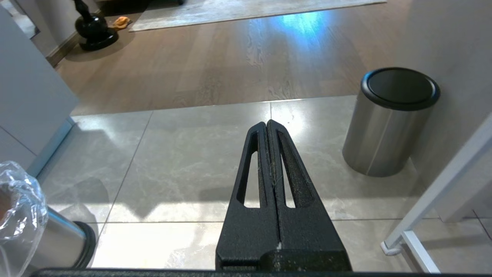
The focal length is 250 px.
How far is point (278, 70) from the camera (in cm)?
129.7
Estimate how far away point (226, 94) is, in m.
1.220
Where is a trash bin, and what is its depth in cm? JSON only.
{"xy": [398, 94], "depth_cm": 68.0}
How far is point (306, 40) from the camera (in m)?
1.464
